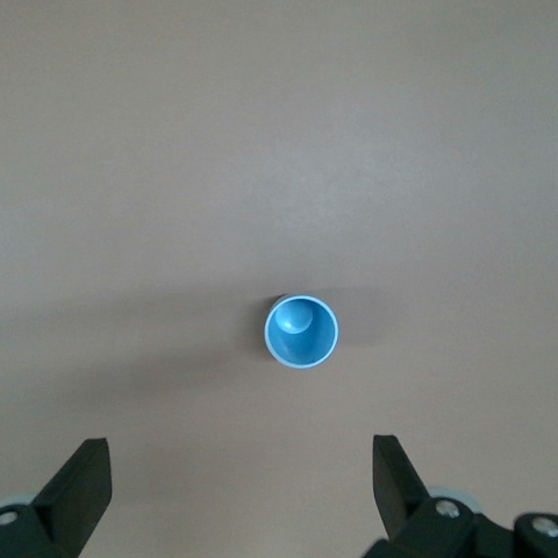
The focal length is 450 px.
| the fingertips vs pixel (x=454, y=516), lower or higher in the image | Higher |
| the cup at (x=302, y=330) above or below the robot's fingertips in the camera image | Above |
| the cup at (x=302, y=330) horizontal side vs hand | Right |
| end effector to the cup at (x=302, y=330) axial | 421 millimeters |
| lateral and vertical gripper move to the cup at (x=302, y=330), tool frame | 56 millimeters right, 54 millimeters down |
